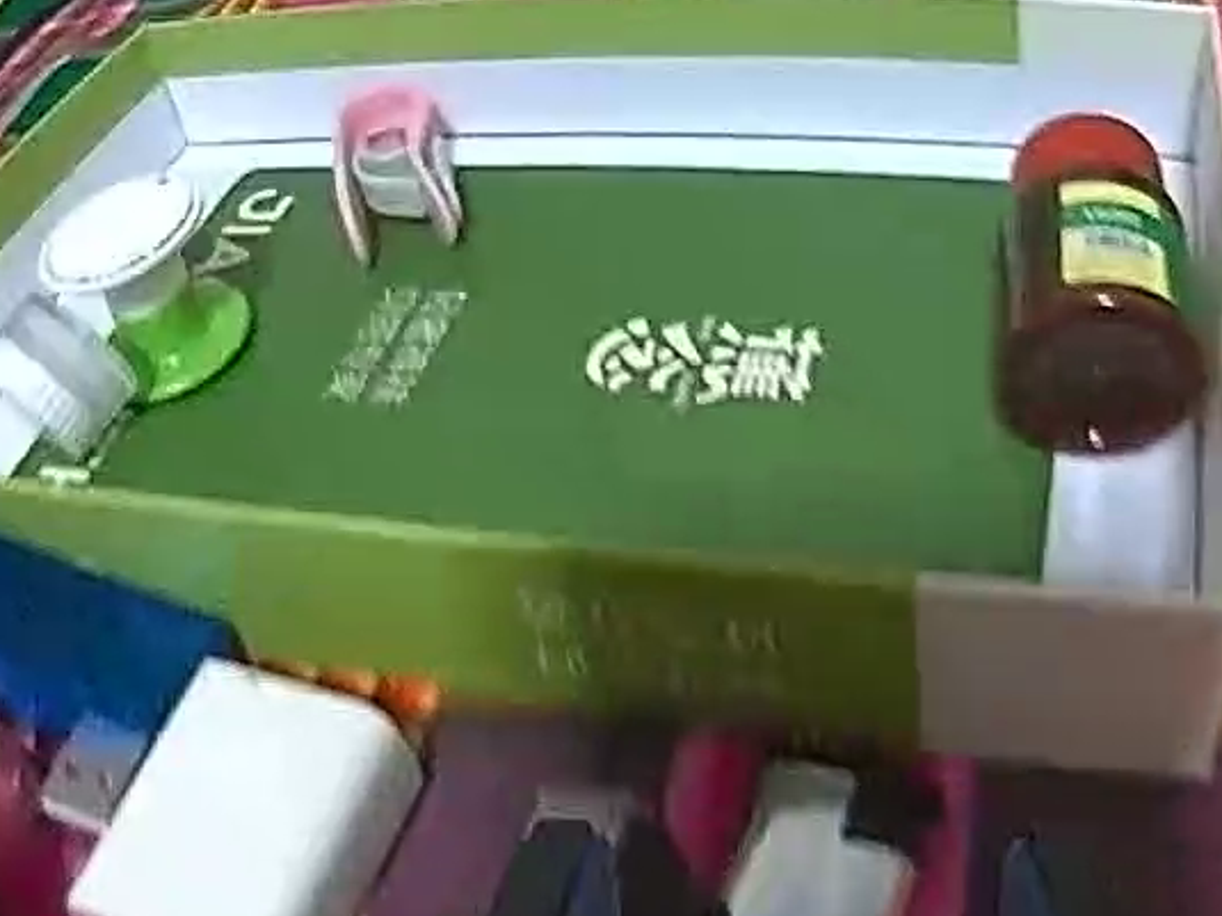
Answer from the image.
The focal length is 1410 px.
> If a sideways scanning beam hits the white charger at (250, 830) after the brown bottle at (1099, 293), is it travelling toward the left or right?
left
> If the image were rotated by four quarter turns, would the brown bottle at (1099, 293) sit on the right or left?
right
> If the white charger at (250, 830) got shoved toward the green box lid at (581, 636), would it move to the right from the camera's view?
yes
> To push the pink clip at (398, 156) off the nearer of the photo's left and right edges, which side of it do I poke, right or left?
right
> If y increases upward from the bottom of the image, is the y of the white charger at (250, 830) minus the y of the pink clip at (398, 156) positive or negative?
negative
